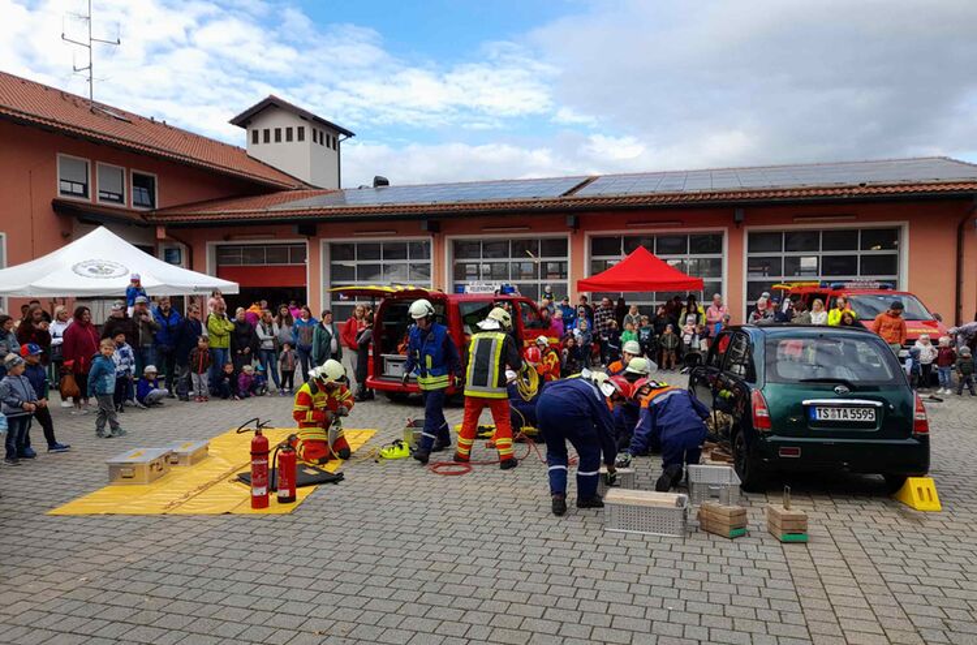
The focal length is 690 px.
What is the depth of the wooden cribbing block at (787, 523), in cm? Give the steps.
Edge pixels: (766, 523), (808, 523)
Actual span ~ 31.9 cm
Span in the image = 808 - 766 = 42 px
Depth = focal length * actual span / span in the image = 690 * 31.9 / 42 = 524.1 cm
